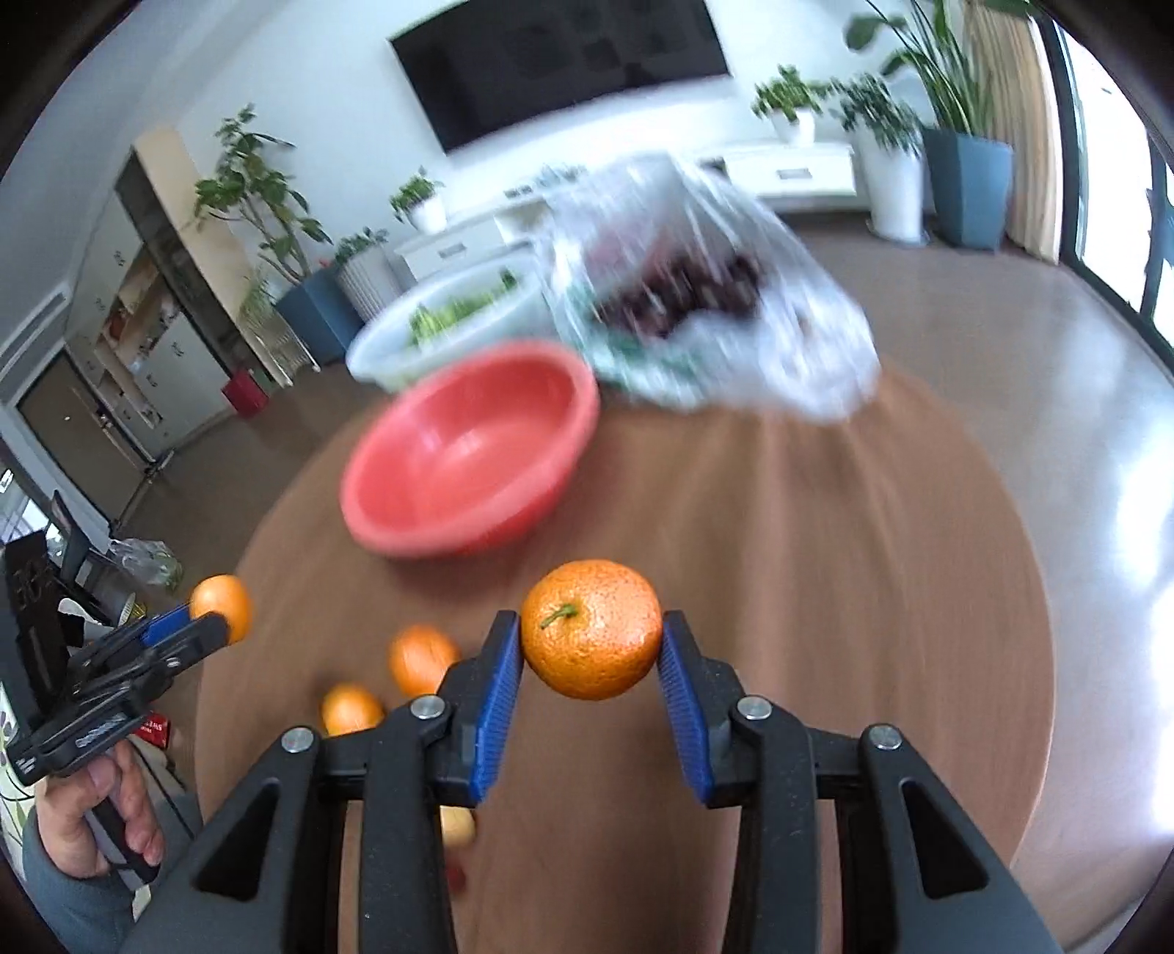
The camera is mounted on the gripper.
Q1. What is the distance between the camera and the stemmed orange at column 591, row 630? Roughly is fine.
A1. The camera is 0.11 m from the stemmed orange at column 591, row 630.

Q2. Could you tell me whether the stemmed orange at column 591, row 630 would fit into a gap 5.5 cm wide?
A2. yes

